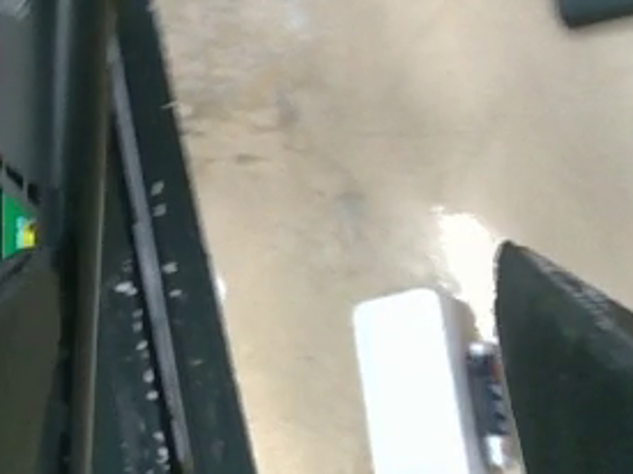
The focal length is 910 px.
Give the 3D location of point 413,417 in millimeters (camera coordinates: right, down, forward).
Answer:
(33, 62, 323)

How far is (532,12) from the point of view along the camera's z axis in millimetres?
354

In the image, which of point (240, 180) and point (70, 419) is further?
point (240, 180)

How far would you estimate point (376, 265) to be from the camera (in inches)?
14.38

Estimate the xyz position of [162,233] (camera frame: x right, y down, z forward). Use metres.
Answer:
(-0.074, -0.002, 0.431)

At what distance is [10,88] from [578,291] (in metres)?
0.099

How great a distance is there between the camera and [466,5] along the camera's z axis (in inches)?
14.51

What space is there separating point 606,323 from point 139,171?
1.206 ft

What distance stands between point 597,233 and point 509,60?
0.077m

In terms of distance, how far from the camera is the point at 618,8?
328mm

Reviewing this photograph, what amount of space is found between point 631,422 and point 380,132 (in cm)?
28.9

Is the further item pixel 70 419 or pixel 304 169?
pixel 304 169

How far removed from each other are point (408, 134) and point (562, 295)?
25.7cm

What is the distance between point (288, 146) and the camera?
397 millimetres

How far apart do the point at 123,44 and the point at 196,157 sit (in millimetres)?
93

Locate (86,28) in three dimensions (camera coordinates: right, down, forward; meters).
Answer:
(-0.036, -0.032, 0.138)

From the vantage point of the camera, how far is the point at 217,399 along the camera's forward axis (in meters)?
0.390

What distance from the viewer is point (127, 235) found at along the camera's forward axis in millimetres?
432

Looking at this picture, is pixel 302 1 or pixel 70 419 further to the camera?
pixel 302 1

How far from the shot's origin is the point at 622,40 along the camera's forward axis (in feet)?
1.097

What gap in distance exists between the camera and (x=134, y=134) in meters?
0.459
